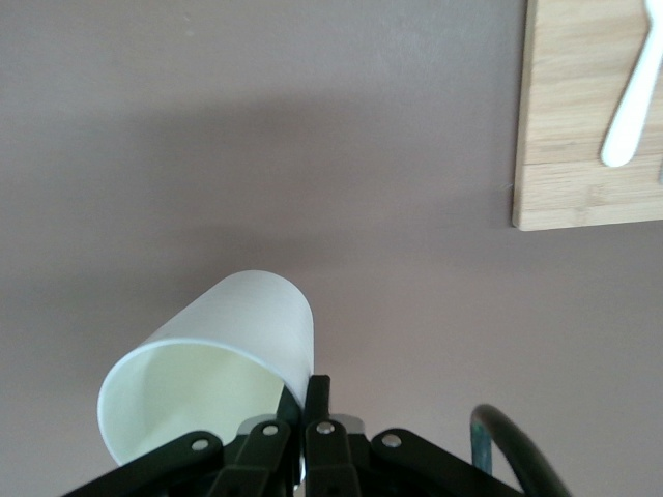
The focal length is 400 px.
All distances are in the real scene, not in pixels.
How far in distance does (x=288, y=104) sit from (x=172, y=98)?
8.7cm

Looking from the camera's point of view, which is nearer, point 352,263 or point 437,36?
point 437,36

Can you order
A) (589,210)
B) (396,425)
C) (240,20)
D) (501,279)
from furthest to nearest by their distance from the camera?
(396,425), (501,279), (589,210), (240,20)

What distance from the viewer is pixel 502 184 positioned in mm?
319

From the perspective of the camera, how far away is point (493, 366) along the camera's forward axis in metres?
0.390

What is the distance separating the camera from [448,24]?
275 mm

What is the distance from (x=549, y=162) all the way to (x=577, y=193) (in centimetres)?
3.6

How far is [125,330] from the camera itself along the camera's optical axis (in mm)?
378

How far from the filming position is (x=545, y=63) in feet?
0.904

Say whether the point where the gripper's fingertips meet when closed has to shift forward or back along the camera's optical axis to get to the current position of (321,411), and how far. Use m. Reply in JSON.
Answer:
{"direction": "back", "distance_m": 0.034}

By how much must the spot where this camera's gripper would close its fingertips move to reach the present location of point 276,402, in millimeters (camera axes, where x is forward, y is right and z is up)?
(26, -17, -12)

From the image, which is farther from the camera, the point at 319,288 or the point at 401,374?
the point at 401,374

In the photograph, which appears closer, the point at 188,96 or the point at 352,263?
the point at 188,96

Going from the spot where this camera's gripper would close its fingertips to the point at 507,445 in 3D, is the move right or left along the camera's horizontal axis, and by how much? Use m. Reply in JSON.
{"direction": "right", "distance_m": 0.053}

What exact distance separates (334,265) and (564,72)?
0.732 feet

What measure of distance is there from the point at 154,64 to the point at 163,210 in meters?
0.111

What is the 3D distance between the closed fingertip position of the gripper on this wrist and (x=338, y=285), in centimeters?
19.6

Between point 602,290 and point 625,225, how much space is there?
0.062 metres

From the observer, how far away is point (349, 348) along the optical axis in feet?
1.257

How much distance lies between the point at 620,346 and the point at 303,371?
0.368m

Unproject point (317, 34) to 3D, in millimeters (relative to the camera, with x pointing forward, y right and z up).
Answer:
(279, -11, 151)

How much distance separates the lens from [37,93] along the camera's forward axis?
29.6cm

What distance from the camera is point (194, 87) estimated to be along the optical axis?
0.293m

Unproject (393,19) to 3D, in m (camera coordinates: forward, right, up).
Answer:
(0.274, 0.041, 0.159)

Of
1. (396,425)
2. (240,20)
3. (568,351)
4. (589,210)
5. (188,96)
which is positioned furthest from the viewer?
(396,425)

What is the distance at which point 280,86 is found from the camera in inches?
11.52

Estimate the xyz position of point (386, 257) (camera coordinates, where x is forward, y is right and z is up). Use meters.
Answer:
(0.345, 0.046, -0.006)
